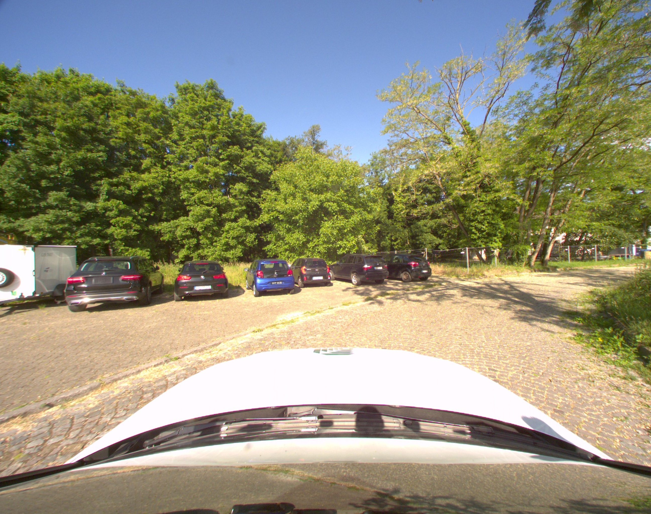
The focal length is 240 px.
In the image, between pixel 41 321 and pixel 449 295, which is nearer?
pixel 41 321

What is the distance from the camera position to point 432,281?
14.3 meters

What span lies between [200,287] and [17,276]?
5.06 meters

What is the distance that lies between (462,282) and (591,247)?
2346cm

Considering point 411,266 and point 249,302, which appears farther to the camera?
point 411,266

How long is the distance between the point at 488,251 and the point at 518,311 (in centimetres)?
1501

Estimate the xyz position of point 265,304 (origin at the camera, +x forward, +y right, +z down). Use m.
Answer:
(7.99, -2.11, 1.59)

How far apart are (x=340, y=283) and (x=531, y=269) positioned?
16.3 m

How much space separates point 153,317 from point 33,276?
4.69m

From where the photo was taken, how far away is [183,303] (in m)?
8.24

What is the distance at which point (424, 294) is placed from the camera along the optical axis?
31.4 feet

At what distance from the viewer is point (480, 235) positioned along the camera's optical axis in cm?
1855

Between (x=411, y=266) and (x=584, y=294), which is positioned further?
(x=411, y=266)

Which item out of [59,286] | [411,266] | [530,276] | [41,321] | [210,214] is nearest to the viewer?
[41,321]

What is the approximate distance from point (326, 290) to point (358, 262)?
2789 mm

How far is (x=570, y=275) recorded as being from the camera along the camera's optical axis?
50.9ft

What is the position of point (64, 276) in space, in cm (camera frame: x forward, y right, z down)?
(898, -979, 78)

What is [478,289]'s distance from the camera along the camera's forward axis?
10614mm

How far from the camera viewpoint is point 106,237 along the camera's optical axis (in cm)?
2043

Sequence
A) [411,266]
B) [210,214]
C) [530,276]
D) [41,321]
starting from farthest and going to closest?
[210,214]
[530,276]
[411,266]
[41,321]

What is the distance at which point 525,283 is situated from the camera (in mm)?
12317

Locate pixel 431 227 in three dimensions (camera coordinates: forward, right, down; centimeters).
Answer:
(3689, 1543, -415)

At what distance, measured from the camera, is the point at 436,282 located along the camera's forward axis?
13.8 metres
